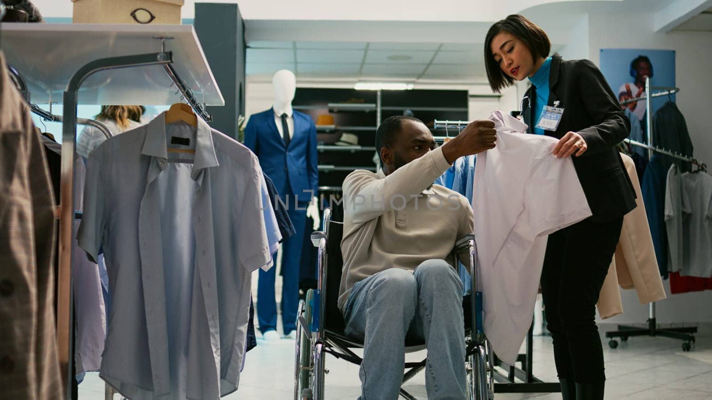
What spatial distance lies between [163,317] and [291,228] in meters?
1.19

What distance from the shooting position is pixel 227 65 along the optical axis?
5.43 m

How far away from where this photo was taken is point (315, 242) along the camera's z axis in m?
2.15

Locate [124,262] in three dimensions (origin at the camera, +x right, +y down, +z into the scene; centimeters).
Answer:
(-65, 17, 178)

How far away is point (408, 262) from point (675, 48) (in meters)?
4.64

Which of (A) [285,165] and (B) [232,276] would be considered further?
(A) [285,165]

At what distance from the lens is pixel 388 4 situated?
18.9 ft

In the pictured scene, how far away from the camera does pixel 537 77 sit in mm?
2211

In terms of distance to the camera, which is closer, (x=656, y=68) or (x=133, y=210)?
(x=133, y=210)

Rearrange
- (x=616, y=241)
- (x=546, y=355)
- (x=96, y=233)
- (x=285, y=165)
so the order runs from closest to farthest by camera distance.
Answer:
(x=96, y=233) → (x=616, y=241) → (x=546, y=355) → (x=285, y=165)

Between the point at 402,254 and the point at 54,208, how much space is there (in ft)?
3.77

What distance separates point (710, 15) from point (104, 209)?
17.4 ft

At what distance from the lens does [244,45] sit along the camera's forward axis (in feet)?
20.0

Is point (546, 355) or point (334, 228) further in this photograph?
point (546, 355)

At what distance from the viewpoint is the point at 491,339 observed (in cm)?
206

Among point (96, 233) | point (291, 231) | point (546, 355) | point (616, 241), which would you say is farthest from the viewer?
point (546, 355)

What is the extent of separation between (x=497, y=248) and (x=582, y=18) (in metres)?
4.19

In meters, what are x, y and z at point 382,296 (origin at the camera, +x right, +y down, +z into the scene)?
(0.08, 0.27, 1.79)

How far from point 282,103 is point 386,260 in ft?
10.8

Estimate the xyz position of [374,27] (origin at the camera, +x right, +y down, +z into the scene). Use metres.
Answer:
(0.18, -1.62, 5.98)

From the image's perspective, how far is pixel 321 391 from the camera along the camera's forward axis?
184cm

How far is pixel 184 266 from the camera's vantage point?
6.24 feet

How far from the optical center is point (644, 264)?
2.65 meters
